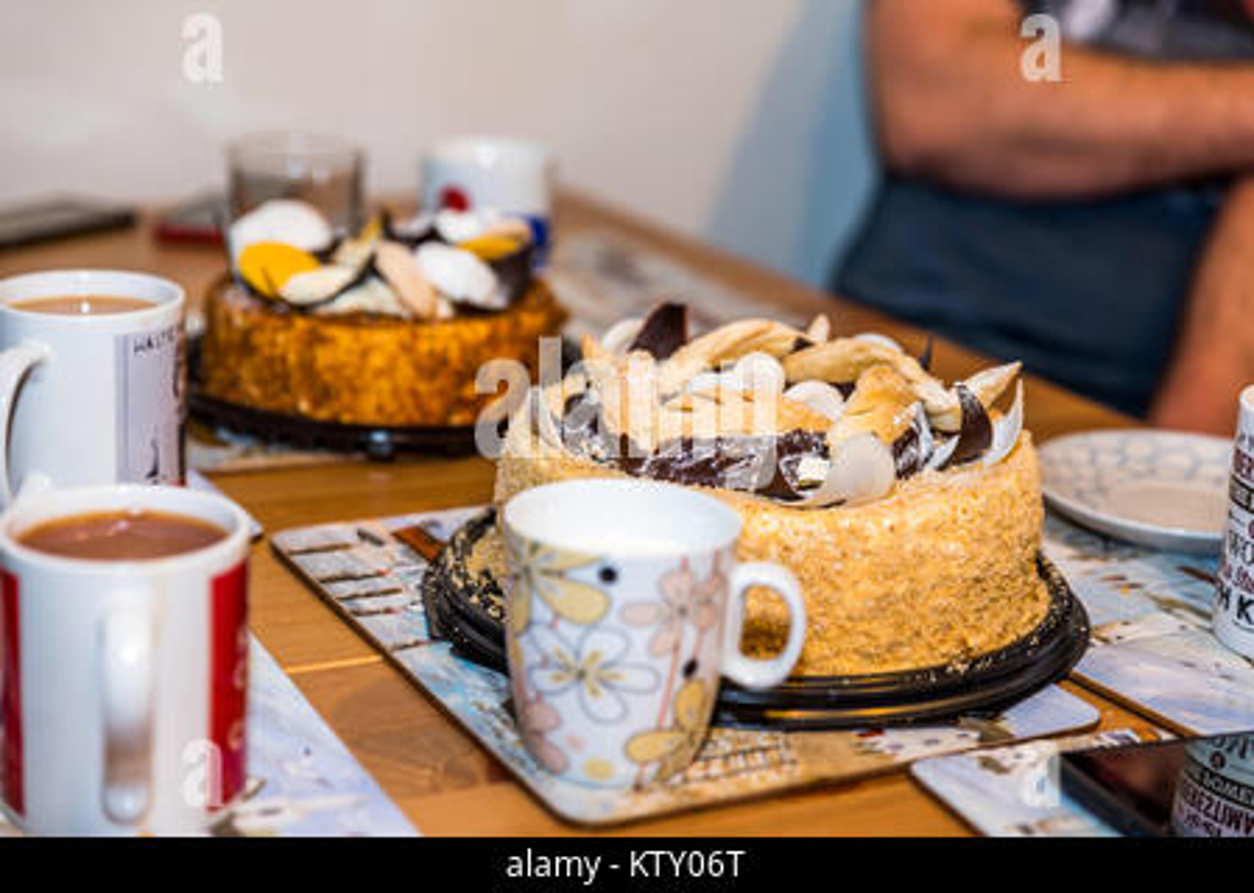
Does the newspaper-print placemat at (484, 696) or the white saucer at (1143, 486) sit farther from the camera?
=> The white saucer
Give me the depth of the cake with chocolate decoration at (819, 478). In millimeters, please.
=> 1003 millimeters
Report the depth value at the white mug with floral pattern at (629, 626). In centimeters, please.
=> 87.7 centimeters
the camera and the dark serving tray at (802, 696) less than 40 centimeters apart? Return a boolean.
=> False
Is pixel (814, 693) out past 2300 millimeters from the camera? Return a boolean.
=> False
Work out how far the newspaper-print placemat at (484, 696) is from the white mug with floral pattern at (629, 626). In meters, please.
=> 0.123 meters
